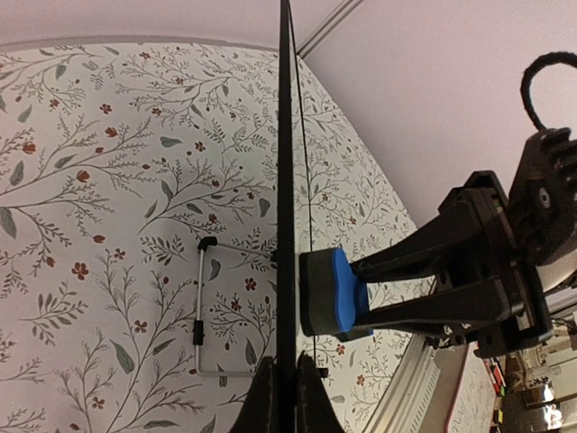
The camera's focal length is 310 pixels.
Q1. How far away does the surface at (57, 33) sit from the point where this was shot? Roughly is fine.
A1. 13 inches

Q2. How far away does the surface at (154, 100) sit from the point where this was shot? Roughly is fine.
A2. 15 inches

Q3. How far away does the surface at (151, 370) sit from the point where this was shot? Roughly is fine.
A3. 10 inches

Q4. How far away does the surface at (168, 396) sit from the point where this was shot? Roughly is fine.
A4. 10 inches

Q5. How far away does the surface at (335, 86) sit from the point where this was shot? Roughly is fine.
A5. 33 inches

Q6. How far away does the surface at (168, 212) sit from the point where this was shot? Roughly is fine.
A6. 13 inches

